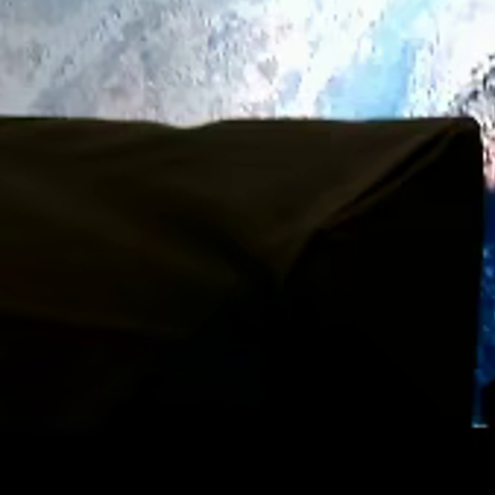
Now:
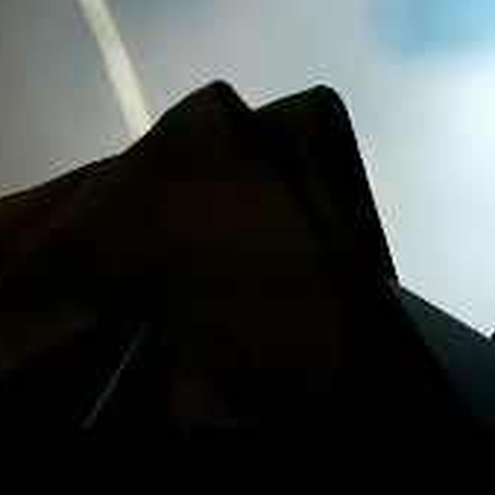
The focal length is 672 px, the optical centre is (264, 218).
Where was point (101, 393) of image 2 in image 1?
on the gripper
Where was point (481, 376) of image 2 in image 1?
on the gripper
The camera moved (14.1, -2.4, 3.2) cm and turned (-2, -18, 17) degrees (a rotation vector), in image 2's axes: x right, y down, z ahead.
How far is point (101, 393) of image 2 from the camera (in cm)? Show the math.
Match in image 1: it moves with the camera, so can't triangulate
Depth by eye ~ 11.4 cm
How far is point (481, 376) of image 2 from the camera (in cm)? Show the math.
Match in image 1: it moves with the camera, so can't triangulate
Depth by eye ~ 11.4 cm
